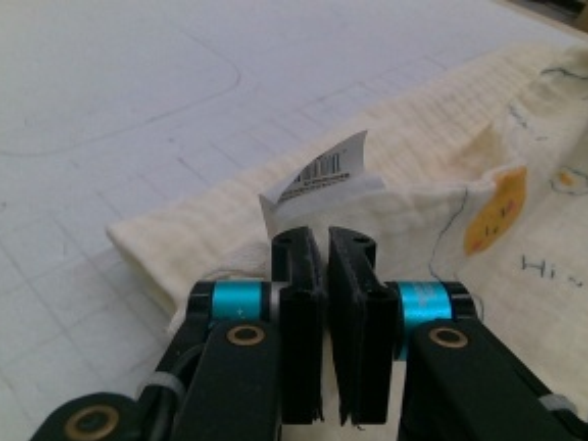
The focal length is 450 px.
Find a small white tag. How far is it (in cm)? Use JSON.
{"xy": [333, 178], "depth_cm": 13.7}
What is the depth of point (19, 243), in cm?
15.5
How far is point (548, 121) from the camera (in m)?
0.231
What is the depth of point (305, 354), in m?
0.080
